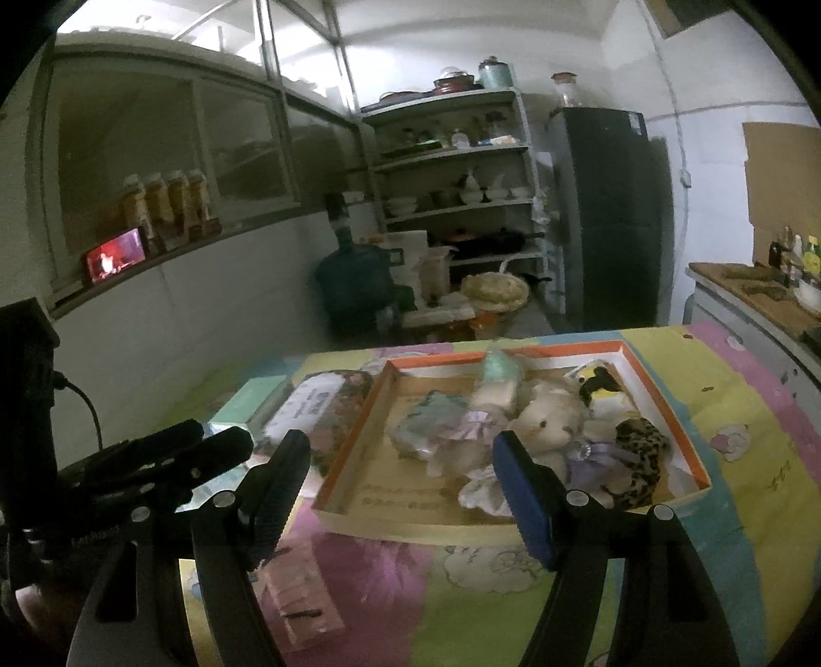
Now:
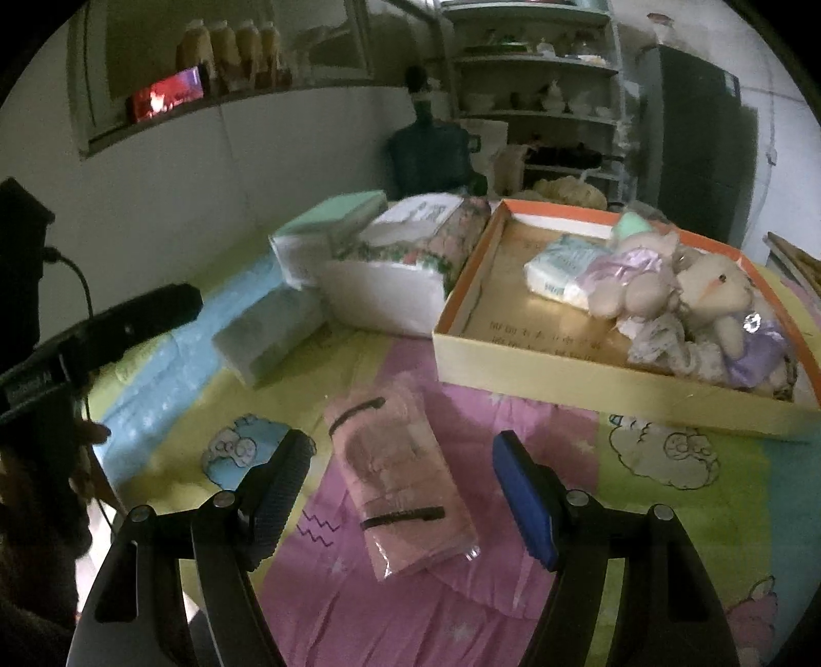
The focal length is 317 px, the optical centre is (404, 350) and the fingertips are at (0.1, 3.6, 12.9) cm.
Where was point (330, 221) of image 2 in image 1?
[247, 414]
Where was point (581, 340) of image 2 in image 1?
[432, 490]
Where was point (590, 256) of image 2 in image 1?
[441, 416]
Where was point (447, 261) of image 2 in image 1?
[320, 453]
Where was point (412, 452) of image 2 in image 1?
[306, 579]
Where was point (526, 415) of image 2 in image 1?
[382, 553]
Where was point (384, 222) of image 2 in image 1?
[284, 415]
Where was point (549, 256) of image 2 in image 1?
[409, 422]
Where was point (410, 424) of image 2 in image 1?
[305, 562]
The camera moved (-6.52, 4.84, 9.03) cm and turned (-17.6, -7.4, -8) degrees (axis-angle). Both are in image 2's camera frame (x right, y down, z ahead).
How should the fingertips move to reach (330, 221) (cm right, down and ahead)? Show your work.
Same point in image 1: (247, 414)
Lens distortion: too large to triangulate
Estimated depth ≈ 21.7 cm
Right of the camera ≈ -5.5 cm
Down from the camera ≈ -9.6 cm
Offset = (right, down, depth) - fingertips = (-5.5, -9.6, 21.7) - (0.1, 3.6, 12.9) = (-5.6, -13.2, 8.8) cm
Between the fingers? no
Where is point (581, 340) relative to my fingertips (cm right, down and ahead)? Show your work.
Same point in image 1: (432, 490)
Lens distortion: too large to triangulate
Estimated depth ≈ 17.5 cm
Right of the camera ≈ 11.0 cm
Down from the camera ≈ -0.6 cm
Offset = (right, down, depth) - fingertips = (11.0, -0.6, 17.5) - (0.1, 3.6, 12.9) = (10.9, -4.2, 4.6) cm
Between the fingers? no
